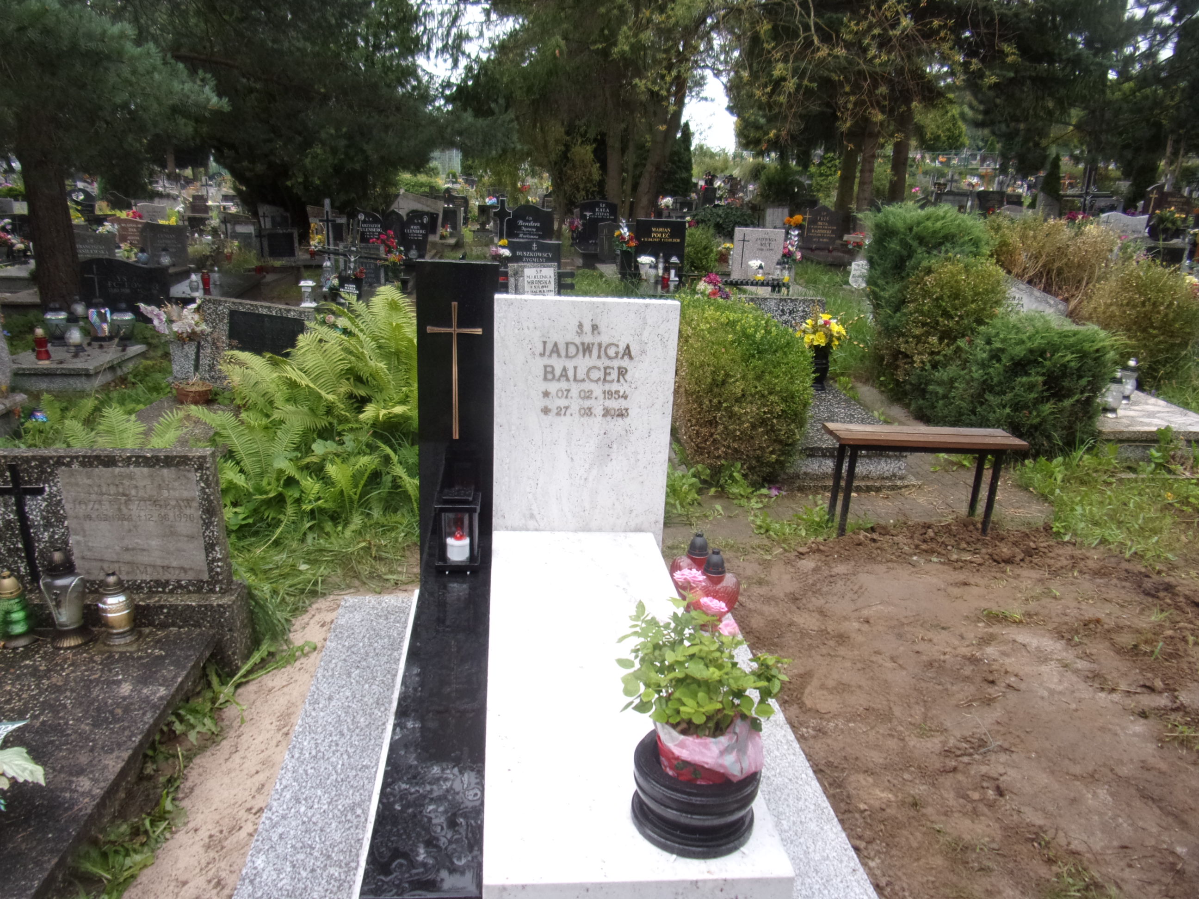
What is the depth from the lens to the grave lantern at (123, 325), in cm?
530.0
